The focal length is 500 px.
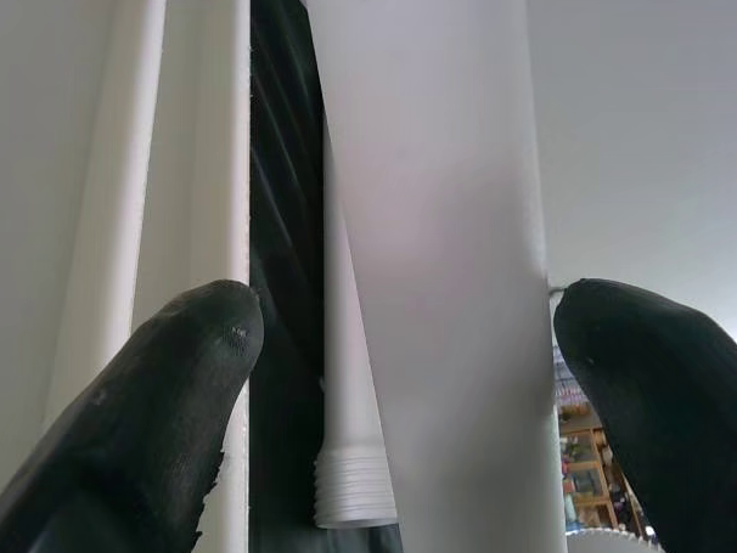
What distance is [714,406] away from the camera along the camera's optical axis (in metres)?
0.061

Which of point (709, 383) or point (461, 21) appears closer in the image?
point (709, 383)

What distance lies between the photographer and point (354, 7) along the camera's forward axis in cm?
8.9

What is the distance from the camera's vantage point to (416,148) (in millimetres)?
90

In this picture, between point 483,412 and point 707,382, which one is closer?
point 707,382

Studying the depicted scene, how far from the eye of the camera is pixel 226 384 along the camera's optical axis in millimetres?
77

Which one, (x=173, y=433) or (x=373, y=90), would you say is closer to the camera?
(x=173, y=433)

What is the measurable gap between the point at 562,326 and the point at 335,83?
2.42 inches

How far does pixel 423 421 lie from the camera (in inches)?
3.54

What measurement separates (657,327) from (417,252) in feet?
0.132

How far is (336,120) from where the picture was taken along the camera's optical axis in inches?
3.57

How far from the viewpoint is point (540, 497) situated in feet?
0.294

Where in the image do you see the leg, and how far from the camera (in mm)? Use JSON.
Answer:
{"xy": [440, 291], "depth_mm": 90}

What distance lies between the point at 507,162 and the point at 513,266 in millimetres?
19

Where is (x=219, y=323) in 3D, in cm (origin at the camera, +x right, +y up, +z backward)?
(-2.4, -0.8, -8.0)

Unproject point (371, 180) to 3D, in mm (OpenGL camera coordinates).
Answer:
(1, 18, -91)

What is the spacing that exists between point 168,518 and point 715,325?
7.9cm

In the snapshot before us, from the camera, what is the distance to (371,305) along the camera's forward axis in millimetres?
91
